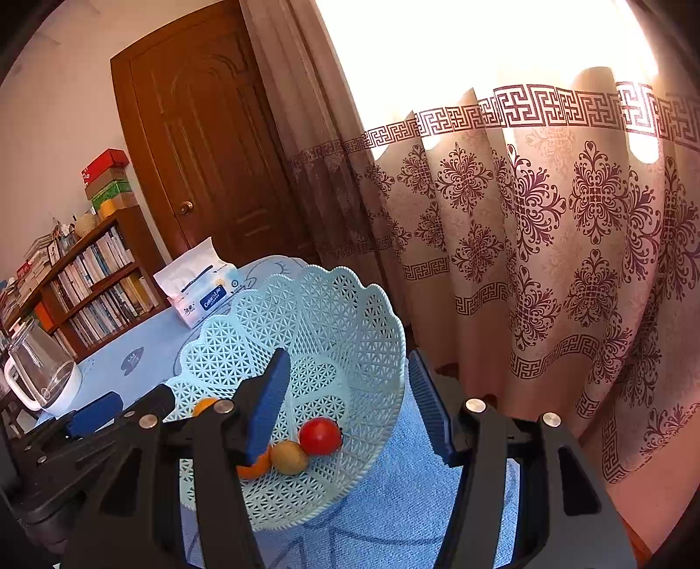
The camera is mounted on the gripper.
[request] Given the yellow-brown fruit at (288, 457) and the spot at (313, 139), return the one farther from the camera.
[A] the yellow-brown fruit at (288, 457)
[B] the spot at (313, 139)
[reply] B
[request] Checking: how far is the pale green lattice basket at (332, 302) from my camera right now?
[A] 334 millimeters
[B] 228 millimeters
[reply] B
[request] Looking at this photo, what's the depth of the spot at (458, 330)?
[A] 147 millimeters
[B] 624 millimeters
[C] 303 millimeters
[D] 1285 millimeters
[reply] B
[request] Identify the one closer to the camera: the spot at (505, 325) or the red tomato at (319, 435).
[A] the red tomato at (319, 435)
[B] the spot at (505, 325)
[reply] A
